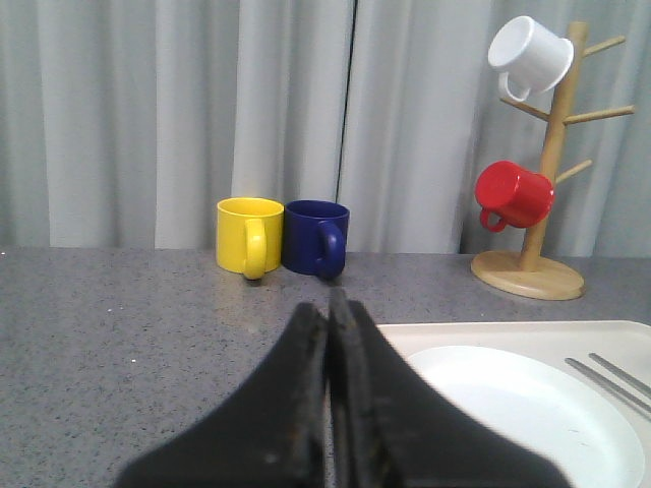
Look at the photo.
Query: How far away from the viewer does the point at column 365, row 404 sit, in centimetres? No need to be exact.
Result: It's about 7 centimetres away.
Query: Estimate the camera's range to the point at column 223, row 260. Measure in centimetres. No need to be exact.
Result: It's about 65 centimetres away.
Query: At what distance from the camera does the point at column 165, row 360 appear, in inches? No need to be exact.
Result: About 18 inches from the camera.
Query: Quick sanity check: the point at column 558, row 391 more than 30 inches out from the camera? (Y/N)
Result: N
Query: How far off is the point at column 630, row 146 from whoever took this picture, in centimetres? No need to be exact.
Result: 80 centimetres, roughly.
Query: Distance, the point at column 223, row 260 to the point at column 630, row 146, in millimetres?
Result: 656 millimetres
